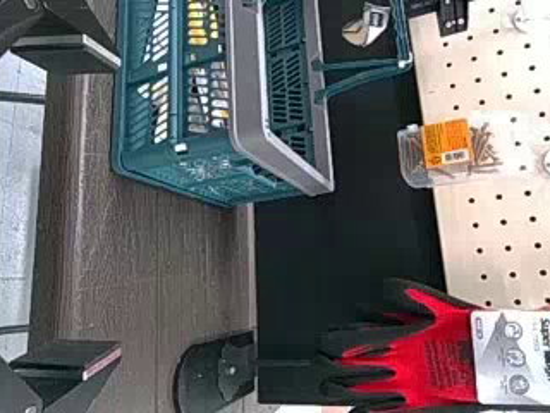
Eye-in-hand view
Estimate depth: point (406,296). A rough figure will do. Write numbers in words.
Answer:
Three hundred forty-one millimetres
Of point (262,95) and point (244,174), which lies nearer to the camera?
Answer:
Point (262,95)
Camera-to-point (239,222) range? A rough figure will do. Write numbers in words.
Answer:
Five hundred forty-seven millimetres
Estimate the distance that separates point (95,155) and point (356,193). A rough figure will do. Write numbers in words.
Answer:
Three hundred forty-nine millimetres
Compare the depth of point (356,193) and point (95,155); which is closer to the camera?
Answer:
Point (95,155)
What's the depth of point (112,81) in this frame? A rough figure will do. Write numbers in words.
Answer:
Three hundred fifty-nine millimetres
